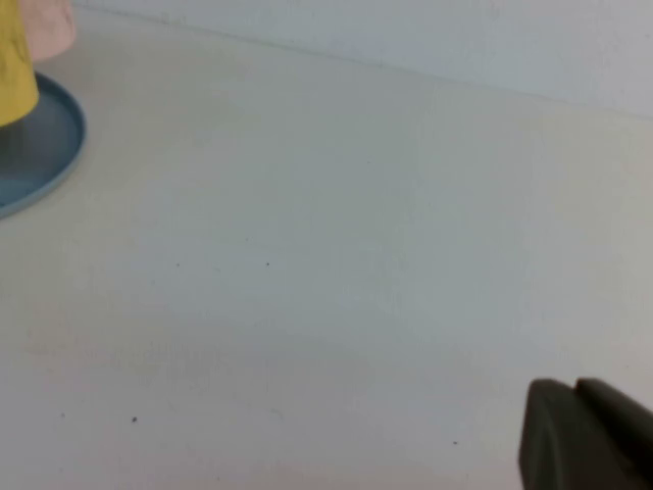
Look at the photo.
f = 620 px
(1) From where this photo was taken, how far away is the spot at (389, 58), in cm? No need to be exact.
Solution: About 55 centimetres
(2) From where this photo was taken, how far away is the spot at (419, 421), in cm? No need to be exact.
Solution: About 29 centimetres
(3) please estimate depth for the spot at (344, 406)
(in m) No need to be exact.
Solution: About 0.29 metres
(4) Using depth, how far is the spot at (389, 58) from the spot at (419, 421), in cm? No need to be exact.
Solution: About 36 centimetres
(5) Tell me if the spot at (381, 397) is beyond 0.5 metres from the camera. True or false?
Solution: False
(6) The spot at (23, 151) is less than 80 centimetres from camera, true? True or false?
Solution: True
